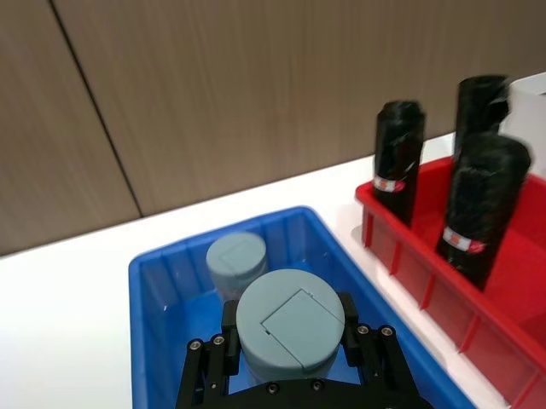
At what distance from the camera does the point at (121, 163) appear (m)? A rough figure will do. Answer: 0.42
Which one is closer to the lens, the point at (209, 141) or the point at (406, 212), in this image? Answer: point at (406, 212)
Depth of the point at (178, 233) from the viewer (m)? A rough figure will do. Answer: 0.43
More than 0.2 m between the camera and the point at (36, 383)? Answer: Yes
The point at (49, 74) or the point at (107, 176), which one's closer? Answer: point at (49, 74)
